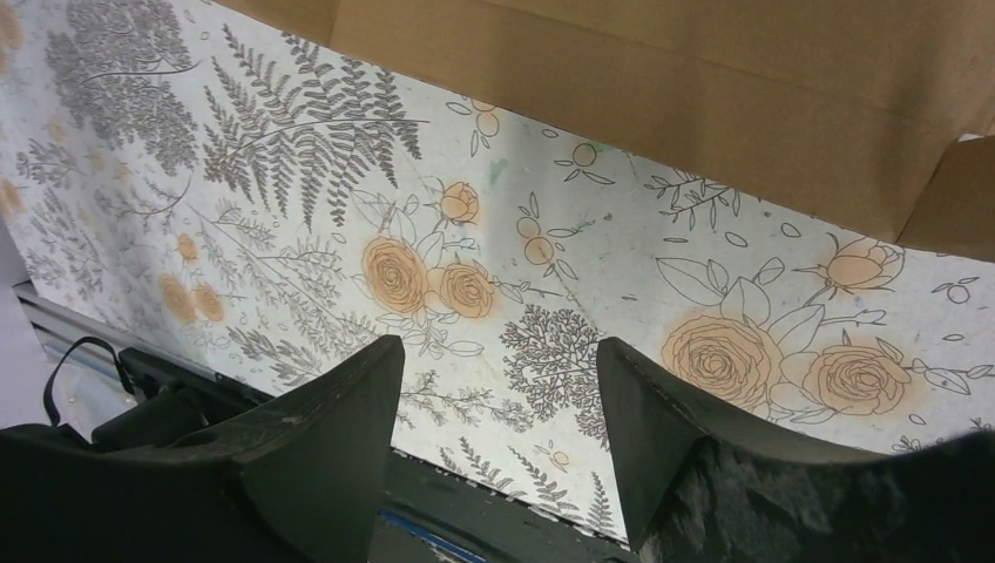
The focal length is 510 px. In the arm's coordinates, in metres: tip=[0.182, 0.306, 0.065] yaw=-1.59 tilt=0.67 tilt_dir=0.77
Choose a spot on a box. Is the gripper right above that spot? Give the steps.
Box: at (810, 100)
Going straight down, the gripper lands at: (577, 278)
Gap right in the picture ≈ 0.066 m
Gap up in the picture ≈ 0.068 m
Picture right, in the arm's axes = (cos(yaw), sin(yaw)) = (cos(-1.59), sin(-1.59)) = (-0.019, -1.000)
Picture up, in the arm's axes = (-sin(yaw), cos(yaw)) = (1.000, -0.019)
Move = gap right × picture right + gap up × picture up = 0.066 × (-0.019, -1.000) + 0.068 × (1.000, -0.019) = (0.067, -0.067) m
Target = tip + move = (0.182, 0.306) + (0.067, -0.067) = (0.249, 0.239) m
Distance to move = √(0.067² + (-0.067)²) = 0.095 m
Lined up (within 0.02 m)? 0.095 ≥ 0.02, so no
